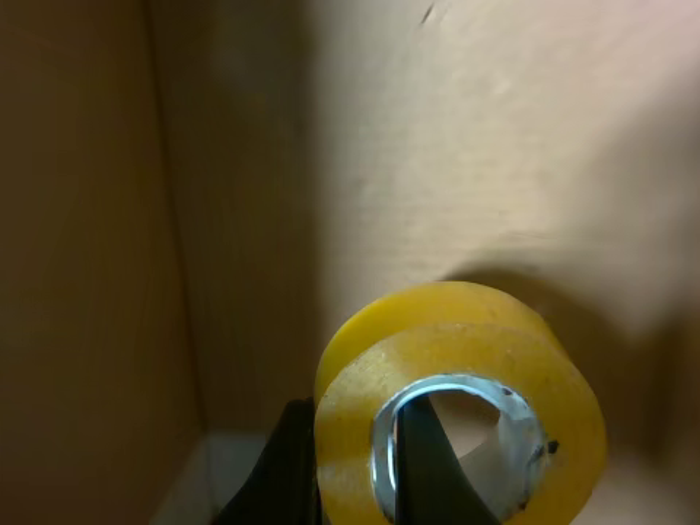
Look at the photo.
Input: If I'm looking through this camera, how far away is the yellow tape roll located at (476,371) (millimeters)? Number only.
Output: 80
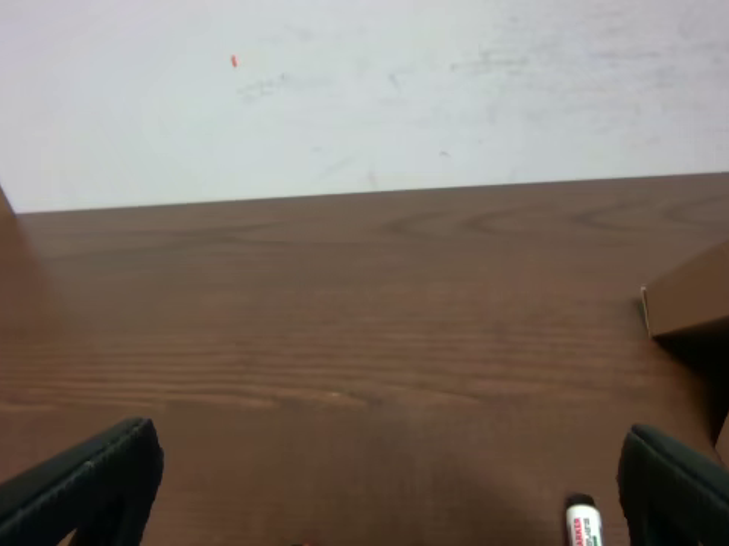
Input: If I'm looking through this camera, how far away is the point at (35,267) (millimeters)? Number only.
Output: 552
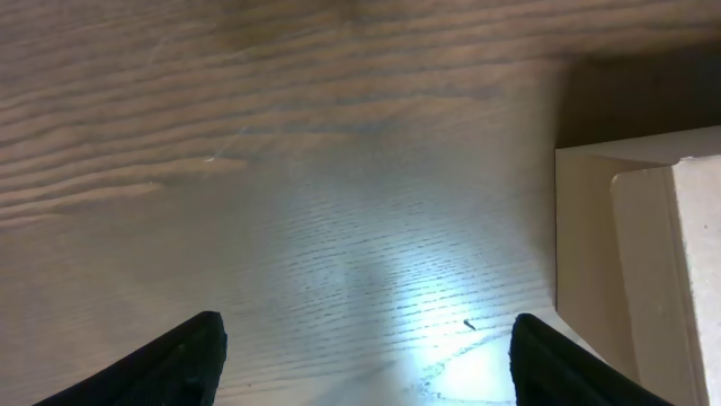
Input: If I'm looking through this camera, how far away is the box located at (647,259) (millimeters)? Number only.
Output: 176
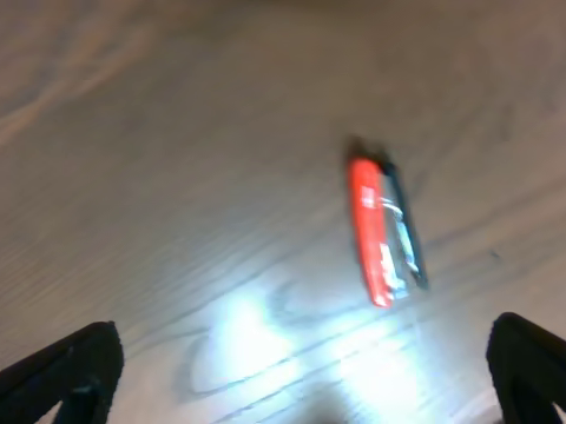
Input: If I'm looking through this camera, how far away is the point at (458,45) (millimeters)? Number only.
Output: 241
